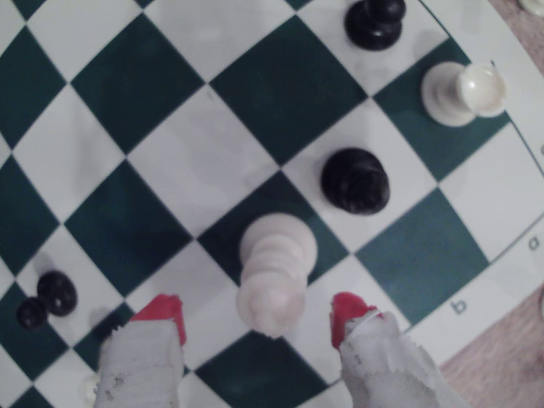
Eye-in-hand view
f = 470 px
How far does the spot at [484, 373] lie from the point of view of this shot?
Estimated at 15.7 cm.

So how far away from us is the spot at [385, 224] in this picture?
I'd estimate 14.9 cm.

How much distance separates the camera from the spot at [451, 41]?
The camera is 13.8 cm from the spot at [451, 41].

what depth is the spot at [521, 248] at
Close to 14.7 cm.

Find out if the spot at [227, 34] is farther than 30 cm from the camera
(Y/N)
N

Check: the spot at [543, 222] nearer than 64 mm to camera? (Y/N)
N

